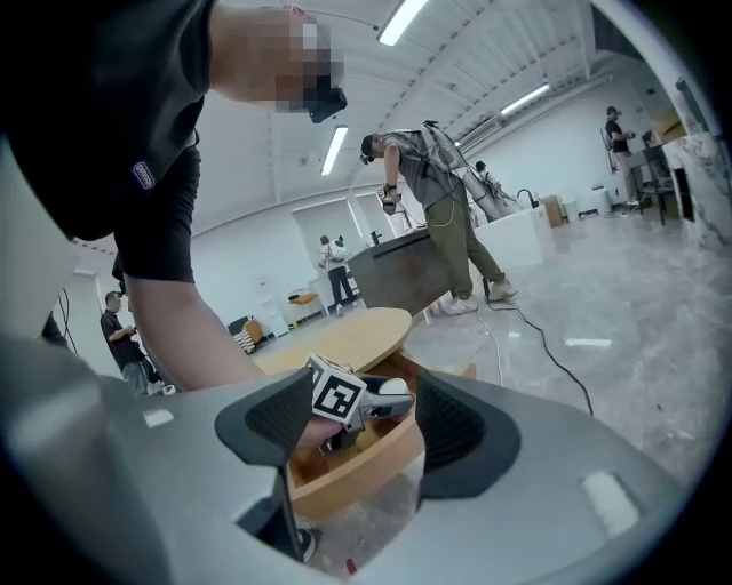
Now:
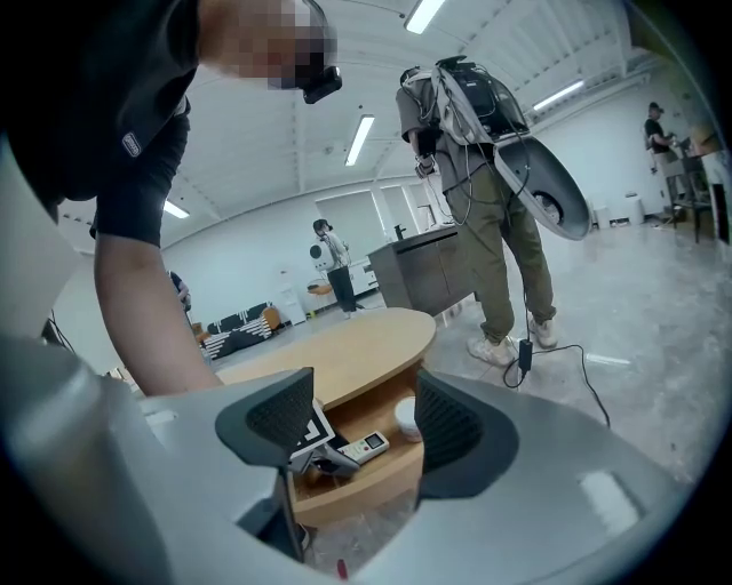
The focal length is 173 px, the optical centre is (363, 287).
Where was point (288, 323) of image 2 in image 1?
[271, 336]
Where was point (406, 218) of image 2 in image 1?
[382, 224]
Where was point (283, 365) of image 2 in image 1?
[271, 369]
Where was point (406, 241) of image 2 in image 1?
[382, 246]
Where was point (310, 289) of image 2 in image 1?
[291, 300]
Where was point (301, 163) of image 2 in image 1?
[277, 174]
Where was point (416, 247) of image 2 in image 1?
[392, 251]
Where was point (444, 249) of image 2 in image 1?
[417, 251]
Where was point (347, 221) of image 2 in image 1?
[324, 229]
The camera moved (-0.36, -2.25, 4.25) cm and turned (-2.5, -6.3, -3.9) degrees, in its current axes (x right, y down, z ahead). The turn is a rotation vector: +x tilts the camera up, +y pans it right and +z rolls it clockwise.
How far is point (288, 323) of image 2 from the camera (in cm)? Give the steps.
In image 1: (271, 336)
Lens distortion: too large to triangulate
Depth by eye ≈ 357.1 cm
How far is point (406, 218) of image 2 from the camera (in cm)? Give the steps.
In image 1: (382, 224)
Lens distortion: small
With the camera's turn undone = (382, 224) rotated by (2.5, 6.3, 3.9) degrees = (407, 216)
Parallax in y = 216 - 218 = -2 px, too small to triangulate
Depth by eye ≈ 461.2 cm
